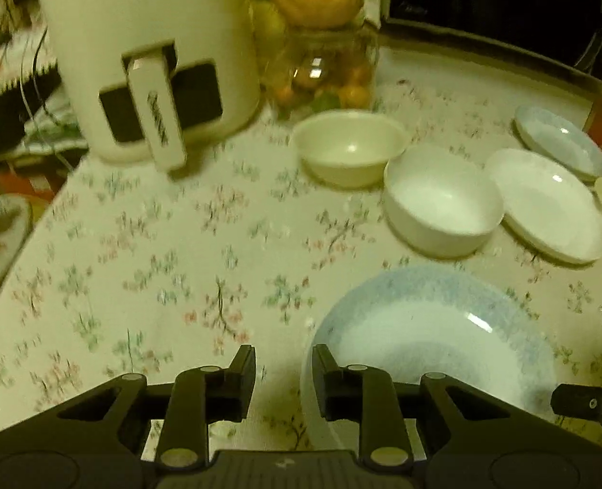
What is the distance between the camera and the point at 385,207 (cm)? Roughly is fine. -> 34 centimetres
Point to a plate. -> 430,343
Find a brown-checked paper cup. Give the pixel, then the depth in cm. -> Not in the image
